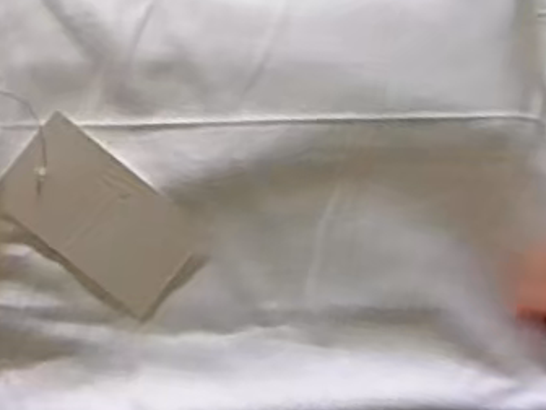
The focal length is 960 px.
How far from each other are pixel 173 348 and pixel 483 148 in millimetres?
148

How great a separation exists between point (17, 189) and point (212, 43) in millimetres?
101

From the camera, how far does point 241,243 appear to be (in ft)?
1.292

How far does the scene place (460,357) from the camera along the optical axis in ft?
1.313

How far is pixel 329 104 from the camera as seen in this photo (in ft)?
1.285

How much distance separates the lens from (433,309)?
40.1 centimetres

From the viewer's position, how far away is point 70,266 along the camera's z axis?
385mm

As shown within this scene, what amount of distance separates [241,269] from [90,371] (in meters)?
0.074

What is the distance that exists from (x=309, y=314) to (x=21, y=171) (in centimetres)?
13.2

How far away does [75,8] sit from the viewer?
39.5cm

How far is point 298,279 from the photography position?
397 millimetres

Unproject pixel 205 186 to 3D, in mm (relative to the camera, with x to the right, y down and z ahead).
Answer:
(-28, -8, 390)

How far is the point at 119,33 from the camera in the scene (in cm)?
39.5

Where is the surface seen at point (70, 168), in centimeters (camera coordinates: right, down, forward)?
(-8.3, -1.5, 38.4)

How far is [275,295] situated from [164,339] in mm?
49

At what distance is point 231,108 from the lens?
1.296 feet

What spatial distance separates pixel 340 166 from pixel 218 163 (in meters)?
0.050

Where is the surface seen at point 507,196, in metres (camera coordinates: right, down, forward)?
(0.094, -0.004, 0.394)
